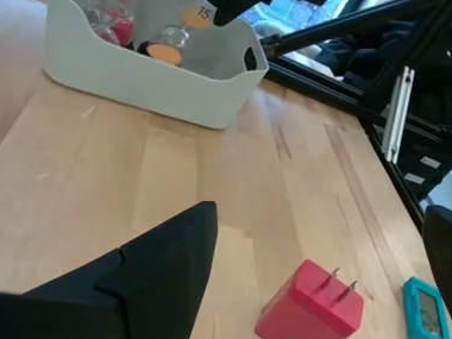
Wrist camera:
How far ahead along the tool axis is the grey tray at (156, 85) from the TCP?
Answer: 25 centimeters or so.
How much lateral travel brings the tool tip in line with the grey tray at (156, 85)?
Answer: Looks like 13 centimeters to the left.
